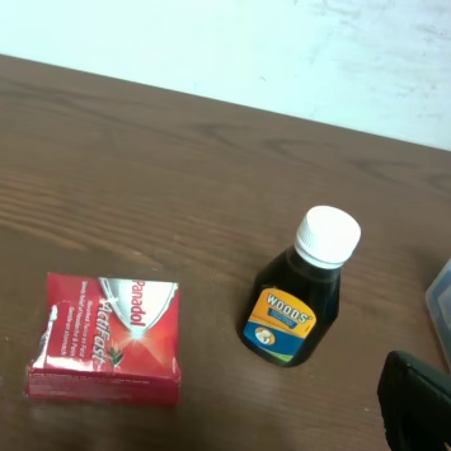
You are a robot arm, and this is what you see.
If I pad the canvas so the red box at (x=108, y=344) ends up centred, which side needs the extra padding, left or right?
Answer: left
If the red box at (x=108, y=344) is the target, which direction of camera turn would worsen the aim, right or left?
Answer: right
